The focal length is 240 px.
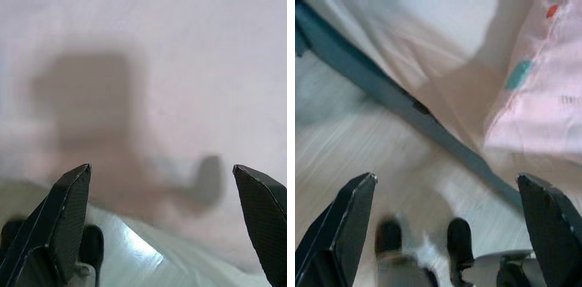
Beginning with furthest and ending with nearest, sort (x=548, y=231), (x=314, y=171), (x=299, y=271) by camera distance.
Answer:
1. (x=314, y=171)
2. (x=548, y=231)
3. (x=299, y=271)

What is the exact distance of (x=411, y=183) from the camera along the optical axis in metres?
0.670

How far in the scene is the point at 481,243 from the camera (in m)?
0.679

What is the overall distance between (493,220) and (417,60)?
559 mm

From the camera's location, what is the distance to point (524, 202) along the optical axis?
4.20 inches

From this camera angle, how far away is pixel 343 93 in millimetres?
676

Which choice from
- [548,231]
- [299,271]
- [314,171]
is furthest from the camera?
[314,171]

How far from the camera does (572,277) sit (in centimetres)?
7.4

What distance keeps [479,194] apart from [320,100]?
1.695 feet

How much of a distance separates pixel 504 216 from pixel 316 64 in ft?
2.250

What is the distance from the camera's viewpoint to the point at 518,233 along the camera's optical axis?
2.335 ft

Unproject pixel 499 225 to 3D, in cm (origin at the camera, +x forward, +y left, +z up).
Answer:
(69.9, -17.1, -23.3)

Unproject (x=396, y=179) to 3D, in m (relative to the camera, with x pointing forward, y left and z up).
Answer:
(0.668, 0.114, -0.099)

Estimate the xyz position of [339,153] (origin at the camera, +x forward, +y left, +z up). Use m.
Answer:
(0.652, 0.267, -0.027)

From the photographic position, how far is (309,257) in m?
0.064

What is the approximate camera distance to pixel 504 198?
0.725m

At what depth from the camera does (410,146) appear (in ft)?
2.250

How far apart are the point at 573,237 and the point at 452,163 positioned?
25.29 inches

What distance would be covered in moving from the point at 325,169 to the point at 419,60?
490 millimetres

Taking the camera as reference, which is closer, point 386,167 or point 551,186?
point 551,186

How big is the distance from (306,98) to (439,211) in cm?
47.7

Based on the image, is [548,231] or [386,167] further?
[386,167]
